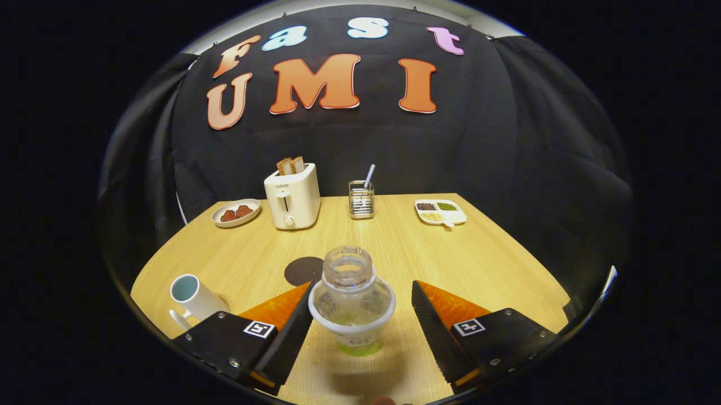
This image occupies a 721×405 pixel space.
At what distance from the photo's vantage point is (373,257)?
376 mm

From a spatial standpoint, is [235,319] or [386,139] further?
[386,139]

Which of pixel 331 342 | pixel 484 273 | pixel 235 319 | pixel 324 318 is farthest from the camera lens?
pixel 484 273

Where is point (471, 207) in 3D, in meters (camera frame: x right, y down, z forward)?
(0.367, -0.008, 0.571)

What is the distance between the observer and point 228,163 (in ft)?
2.250

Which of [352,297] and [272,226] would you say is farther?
[272,226]

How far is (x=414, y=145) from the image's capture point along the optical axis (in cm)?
64.1

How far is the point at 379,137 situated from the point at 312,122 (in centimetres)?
26.4

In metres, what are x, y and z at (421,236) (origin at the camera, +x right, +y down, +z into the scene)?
(0.136, 0.076, 0.440)

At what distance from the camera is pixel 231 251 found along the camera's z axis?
0.371 m

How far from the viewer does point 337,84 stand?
52.5cm

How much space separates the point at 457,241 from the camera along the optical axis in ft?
1.350

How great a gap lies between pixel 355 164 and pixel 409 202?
0.262 meters

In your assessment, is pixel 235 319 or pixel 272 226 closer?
pixel 235 319

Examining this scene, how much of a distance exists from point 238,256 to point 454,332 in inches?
18.29

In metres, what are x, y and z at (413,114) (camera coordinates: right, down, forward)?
(0.175, -0.404, 0.581)

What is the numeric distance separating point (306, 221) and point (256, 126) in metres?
0.555

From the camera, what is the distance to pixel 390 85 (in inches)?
20.70

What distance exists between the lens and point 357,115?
592mm

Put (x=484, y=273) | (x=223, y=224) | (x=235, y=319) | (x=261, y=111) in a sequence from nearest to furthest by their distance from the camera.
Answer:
(x=235, y=319), (x=484, y=273), (x=223, y=224), (x=261, y=111)

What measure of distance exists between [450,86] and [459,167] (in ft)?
1.311

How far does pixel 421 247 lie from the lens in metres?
0.400

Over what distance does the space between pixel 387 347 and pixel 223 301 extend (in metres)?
0.311
